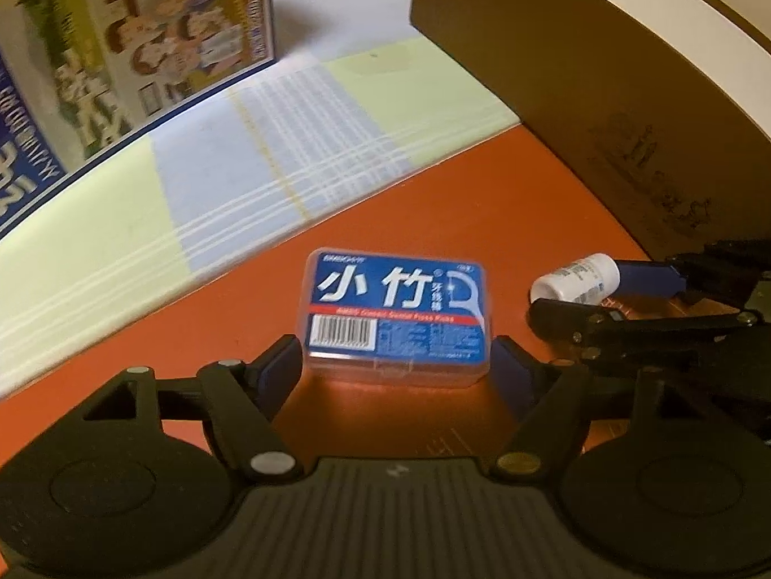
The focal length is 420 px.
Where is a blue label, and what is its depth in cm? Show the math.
Pixel: (397, 308)
Edges: (310, 302), (485, 316)
Size in the image = sqrt((485 - 310)^2 + (316 - 302)^2) = 176 px
Real size: about 7.5 cm
Depth = focal length * real size / size in the image = 420 * 7.5 / 176 = 17.9 cm
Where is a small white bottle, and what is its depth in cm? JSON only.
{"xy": [588, 280], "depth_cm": 19.5}
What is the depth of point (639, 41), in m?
0.179
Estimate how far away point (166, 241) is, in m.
0.214
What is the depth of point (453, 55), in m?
0.329
